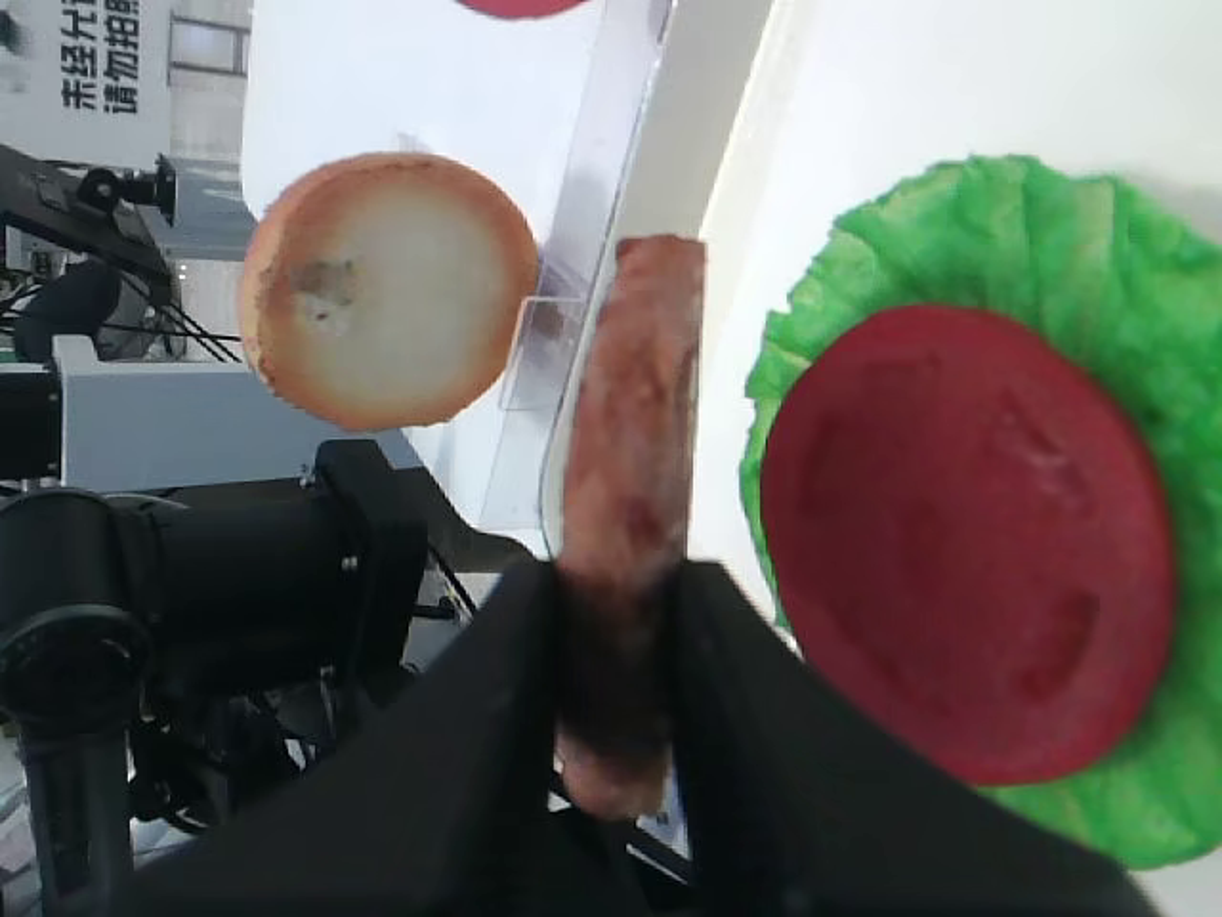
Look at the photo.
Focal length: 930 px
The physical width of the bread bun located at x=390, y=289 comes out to 3.5 in.
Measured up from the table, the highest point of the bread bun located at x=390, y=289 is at 3.8 in.
